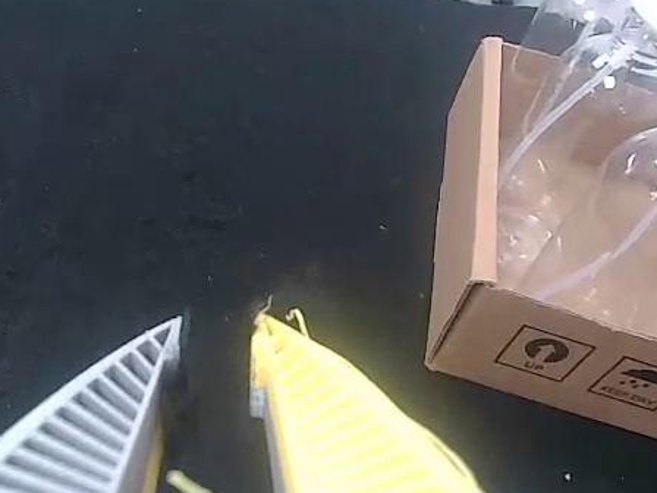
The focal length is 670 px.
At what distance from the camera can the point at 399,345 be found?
25.4 centimetres

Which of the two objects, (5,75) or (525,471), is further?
(5,75)

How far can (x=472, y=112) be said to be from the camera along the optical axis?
0.29 m

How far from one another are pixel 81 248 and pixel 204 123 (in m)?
0.09

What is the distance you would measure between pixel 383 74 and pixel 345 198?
4.16 inches

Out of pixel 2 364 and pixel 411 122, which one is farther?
pixel 411 122

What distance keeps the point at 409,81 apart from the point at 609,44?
0.15 meters

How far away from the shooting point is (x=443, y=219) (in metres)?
0.29

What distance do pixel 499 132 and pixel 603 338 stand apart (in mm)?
112

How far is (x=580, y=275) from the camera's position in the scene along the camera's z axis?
0.27 metres

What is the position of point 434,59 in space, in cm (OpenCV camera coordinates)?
(6.2, -10.9, 39.2)

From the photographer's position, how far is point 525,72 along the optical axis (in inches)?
11.51

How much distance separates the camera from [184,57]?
13.58 inches

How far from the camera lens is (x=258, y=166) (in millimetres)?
302

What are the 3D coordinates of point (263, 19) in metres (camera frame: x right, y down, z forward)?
(-0.038, -0.133, 0.384)

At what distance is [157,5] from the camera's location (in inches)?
14.66

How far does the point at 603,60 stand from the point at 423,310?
110 mm

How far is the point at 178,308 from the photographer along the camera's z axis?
0.798ft

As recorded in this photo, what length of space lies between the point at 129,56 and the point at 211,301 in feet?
0.52

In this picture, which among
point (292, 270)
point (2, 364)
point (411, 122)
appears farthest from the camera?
point (411, 122)

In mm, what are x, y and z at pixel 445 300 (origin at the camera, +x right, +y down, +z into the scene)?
(41, 19, 242)

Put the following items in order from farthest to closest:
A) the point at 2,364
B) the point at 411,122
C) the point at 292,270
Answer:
the point at 411,122 → the point at 292,270 → the point at 2,364

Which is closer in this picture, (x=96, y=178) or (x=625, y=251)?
(x=625, y=251)
